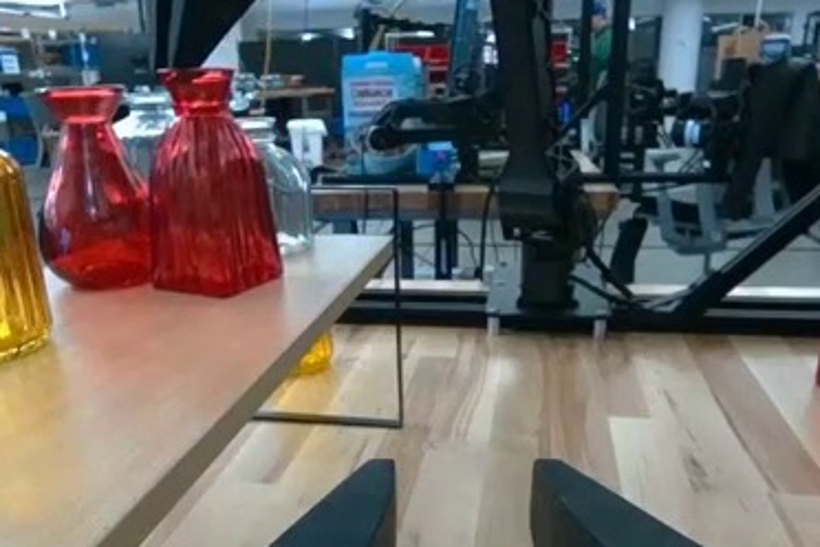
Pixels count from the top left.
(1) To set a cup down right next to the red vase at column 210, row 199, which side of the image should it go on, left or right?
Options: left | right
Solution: left
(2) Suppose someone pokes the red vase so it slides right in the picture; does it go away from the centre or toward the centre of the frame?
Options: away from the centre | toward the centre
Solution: toward the centre
